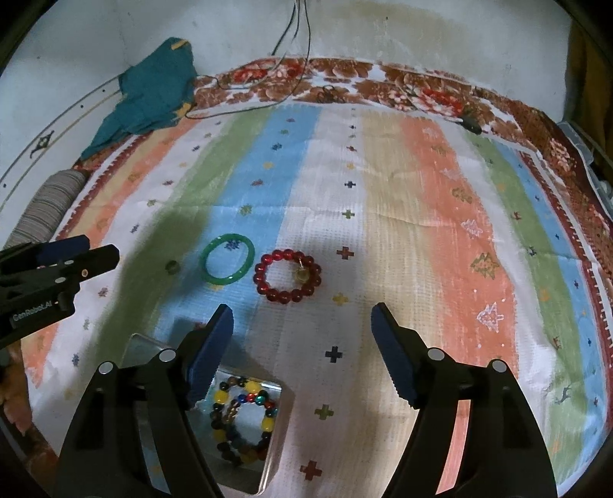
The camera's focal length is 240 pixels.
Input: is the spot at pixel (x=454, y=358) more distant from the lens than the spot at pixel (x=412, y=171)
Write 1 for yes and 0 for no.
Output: 0
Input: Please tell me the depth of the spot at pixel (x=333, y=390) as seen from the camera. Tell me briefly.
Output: Estimated at 7.2 inches.
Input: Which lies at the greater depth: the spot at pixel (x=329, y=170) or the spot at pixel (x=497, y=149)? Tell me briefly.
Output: My answer is the spot at pixel (x=497, y=149).
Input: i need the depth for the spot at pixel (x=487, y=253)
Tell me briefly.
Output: Roughly 10.0 inches from the viewpoint.
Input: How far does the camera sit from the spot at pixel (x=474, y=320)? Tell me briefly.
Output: About 8.2 inches from the camera.
